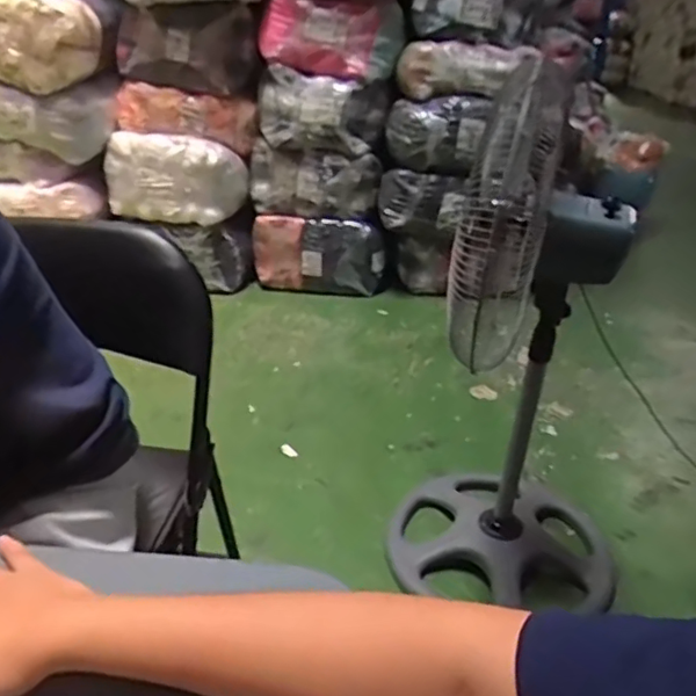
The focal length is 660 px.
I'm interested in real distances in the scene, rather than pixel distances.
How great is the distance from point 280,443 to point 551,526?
717 mm

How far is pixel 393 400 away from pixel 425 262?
0.69 meters

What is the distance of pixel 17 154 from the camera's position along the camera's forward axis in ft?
6.80

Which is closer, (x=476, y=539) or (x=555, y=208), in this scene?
(x=555, y=208)

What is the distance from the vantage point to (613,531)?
1.55 metres

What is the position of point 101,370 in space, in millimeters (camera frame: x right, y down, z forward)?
(-299, 27, 795)

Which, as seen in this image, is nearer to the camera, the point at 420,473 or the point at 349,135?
the point at 420,473

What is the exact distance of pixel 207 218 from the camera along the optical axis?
225.0cm

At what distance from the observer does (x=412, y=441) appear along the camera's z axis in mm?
1793

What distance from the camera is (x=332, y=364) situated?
6.901 ft

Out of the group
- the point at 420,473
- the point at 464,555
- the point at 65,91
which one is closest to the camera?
the point at 464,555

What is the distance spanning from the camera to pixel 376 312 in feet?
7.88

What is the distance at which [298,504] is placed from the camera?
5.067 feet

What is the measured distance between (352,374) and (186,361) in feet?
3.85

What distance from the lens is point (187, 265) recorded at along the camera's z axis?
2.962ft

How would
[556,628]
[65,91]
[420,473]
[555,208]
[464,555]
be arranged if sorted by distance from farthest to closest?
[65,91]
[420,473]
[464,555]
[555,208]
[556,628]

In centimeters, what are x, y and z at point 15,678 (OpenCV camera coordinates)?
(-17.4, 17.3, 34.4)

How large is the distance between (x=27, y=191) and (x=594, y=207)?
6.123 feet

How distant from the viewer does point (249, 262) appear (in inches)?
93.72

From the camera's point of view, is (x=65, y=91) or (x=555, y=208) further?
(x=65, y=91)

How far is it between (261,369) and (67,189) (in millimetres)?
920

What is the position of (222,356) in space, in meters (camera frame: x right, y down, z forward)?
(-0.399, 0.028, 2.080)

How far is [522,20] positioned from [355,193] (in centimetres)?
78.0
